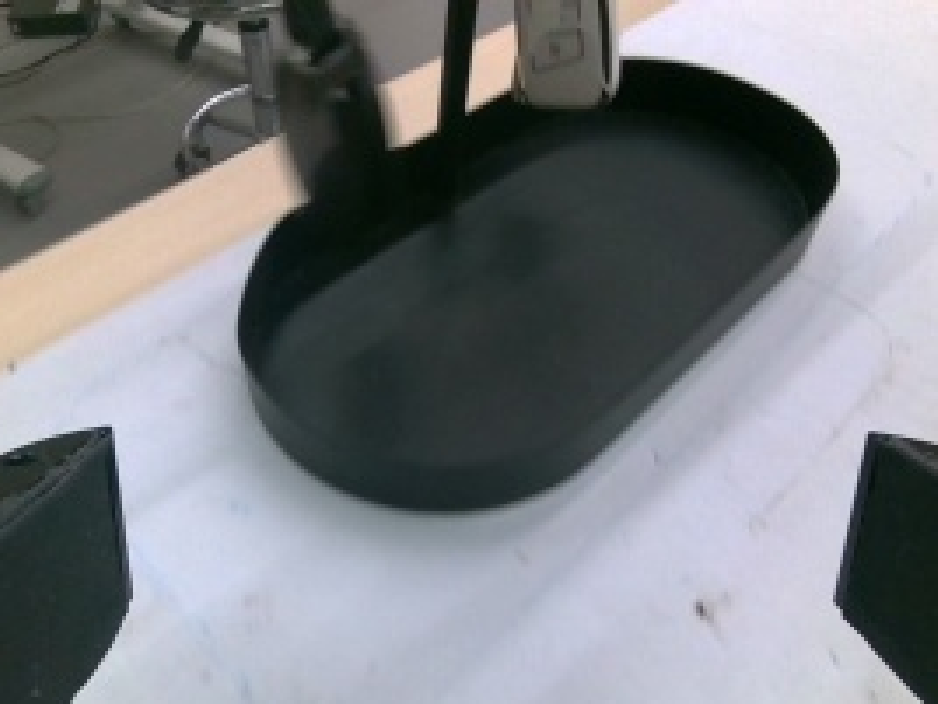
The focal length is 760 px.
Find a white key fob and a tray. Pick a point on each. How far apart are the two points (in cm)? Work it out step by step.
White key fob: at (568, 64), depth ≈ 29.3 cm
Tray: at (474, 323), depth ≈ 31.4 cm
Offset across the image ≈ 10.4 cm
Depth offset = 31.4 − 29.3 = 2.1 cm
Distance = √(offset across the image² + depth offset²) = √(10.4² + 2.1²) = 10.6 cm
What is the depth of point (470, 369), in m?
0.299
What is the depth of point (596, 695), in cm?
22.1
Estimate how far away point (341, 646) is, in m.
0.231
